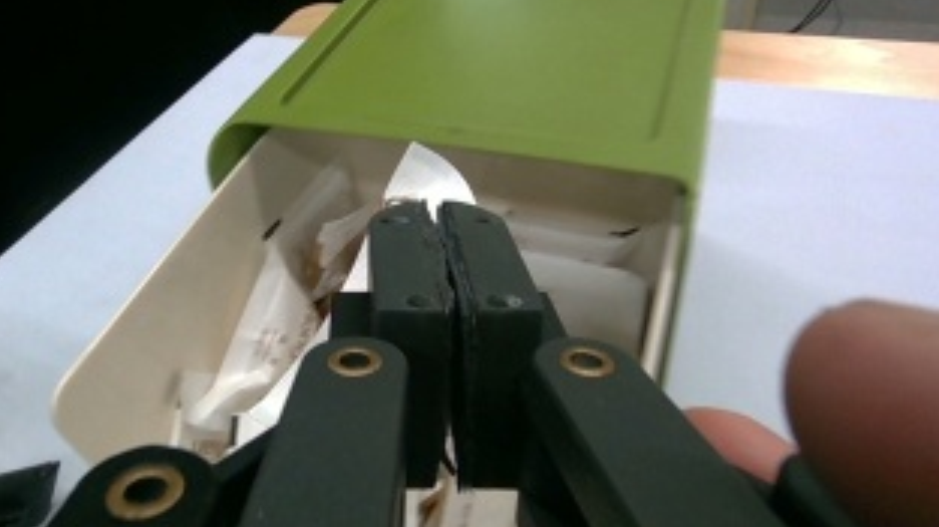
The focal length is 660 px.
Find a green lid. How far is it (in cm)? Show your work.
Position in the image: (540, 58)
Edges: (280, 67), (710, 78)
Size in pixels = sqrt((710 - 280)^2 + (78 - 67)^2) = 430 px
True size: about 13.5 cm
Distance = focal length * true size / size in pixels = 660 * 13.5 / 430 = 20.7 cm
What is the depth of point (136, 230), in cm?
38.6
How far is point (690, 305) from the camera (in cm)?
27.6
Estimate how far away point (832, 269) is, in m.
0.276
